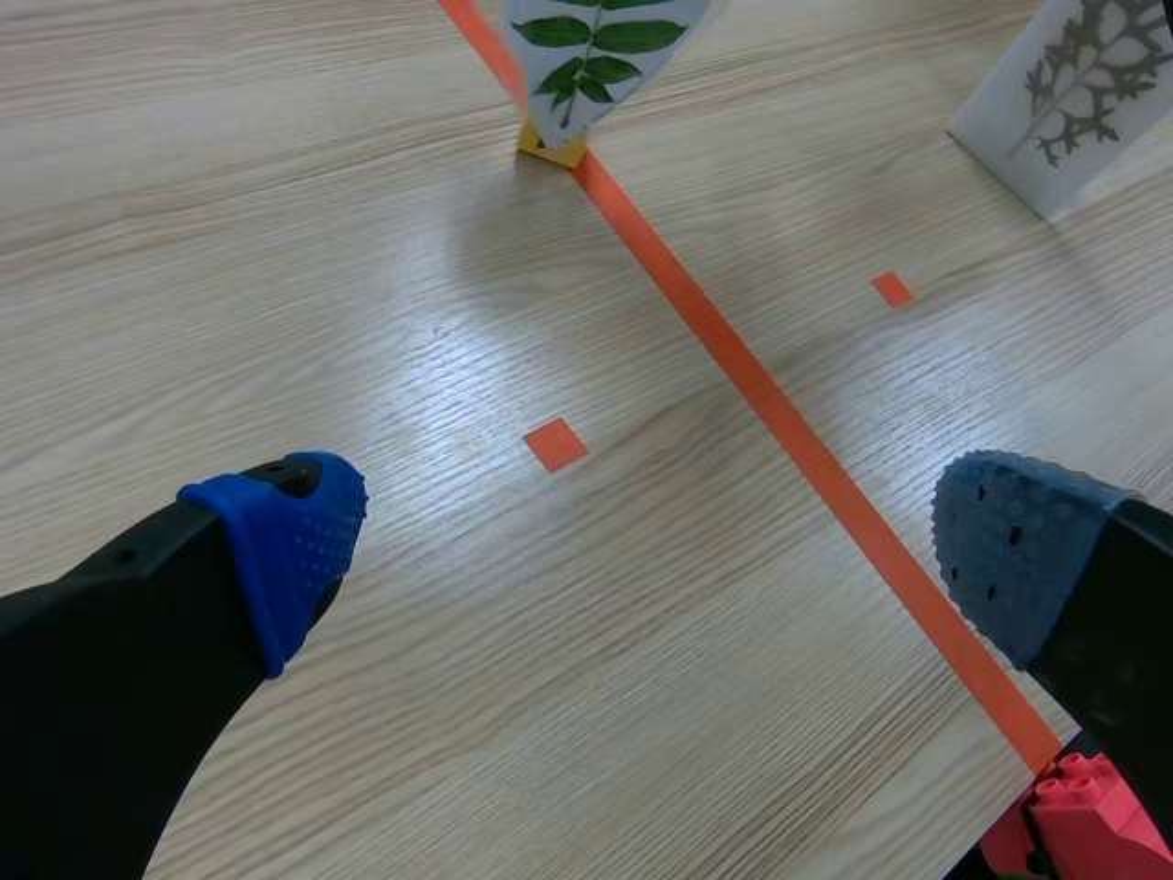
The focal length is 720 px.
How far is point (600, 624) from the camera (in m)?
0.268
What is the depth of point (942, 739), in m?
0.275
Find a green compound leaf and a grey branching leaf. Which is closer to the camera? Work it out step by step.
Green compound leaf: at (556, 32), depth ≈ 29.2 cm
Grey branching leaf: at (1076, 55), depth ≈ 39.0 cm
Comparison: 29.2 < 39.0
Closer to the camera: green compound leaf
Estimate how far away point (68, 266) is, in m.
0.289
